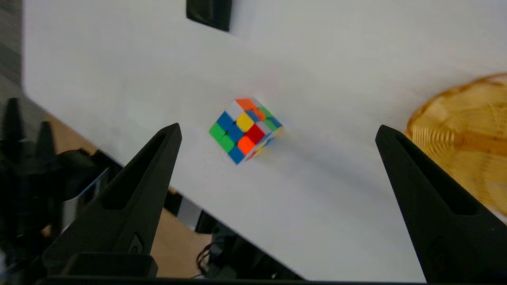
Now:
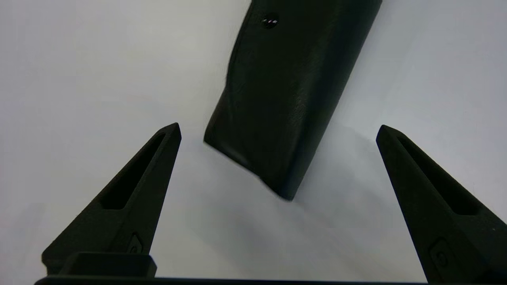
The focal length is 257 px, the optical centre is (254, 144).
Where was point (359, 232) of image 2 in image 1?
[262, 61]
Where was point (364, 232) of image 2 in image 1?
[264, 60]
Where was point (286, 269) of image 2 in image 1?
[234, 88]
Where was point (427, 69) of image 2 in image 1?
out of view
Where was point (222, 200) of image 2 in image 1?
[202, 64]
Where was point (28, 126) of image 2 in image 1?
[103, 56]
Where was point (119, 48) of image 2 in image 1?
out of view
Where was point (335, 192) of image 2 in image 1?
[250, 45]
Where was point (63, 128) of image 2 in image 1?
[120, 52]
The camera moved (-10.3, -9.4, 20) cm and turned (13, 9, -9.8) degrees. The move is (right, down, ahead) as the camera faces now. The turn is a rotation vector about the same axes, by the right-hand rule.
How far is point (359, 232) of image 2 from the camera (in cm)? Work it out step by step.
Match in image 1: (262, 61)
Lens distortion: small
Without the rotation = (262, 61) rotated by (-13, -9, 9.8) degrees = (231, 121)
Disparity in x = 231 − 359 = -128 px
Pixels from centre = 231 − 254 = -23 px
Depth = (focal length × move right − pixels from centre × move ahead) ÷ disparity = (257 × (-10.3) − (-23) × 20) ÷ (-128) = (-2647.1 − (-460)) ÷ (-128) = -2187.1 ÷ (-128) = 17.1 cm
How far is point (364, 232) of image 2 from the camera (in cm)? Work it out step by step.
Match in image 1: (264, 60)
Lens distortion: small
Without the rotation = (264, 60) rotated by (-13, -9, 9.8) degrees = (233, 120)
Disparity in x = 233 − 364 = -131 px
Pixels from centre = 233 − 254 = -21 px
Depth = (focal length × move right − pixels from centre × move ahead) ÷ disparity = (257 × (-10.3) − (-21) × 20) ÷ (-131) = (-2647.1 − (-420)) ÷ (-131) = -2227.1 ÷ (-131) = 17.0 cm
